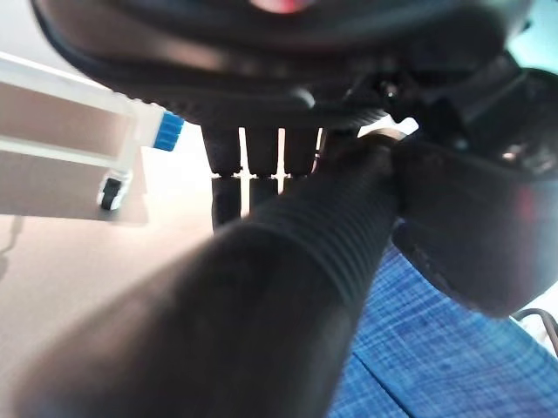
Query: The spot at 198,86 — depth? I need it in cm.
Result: roughly 4.3 cm
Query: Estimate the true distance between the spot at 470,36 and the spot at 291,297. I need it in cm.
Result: roughly 4.5 cm
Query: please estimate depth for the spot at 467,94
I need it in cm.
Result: roughly 4.3 cm
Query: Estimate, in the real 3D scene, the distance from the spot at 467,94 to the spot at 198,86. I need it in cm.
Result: roughly 4.4 cm
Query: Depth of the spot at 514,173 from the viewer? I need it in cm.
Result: roughly 4.2 cm
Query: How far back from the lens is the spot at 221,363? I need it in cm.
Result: roughly 4.0 cm
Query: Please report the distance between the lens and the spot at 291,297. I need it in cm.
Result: roughly 3.9 cm
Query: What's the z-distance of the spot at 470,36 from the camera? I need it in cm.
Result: roughly 3.7 cm
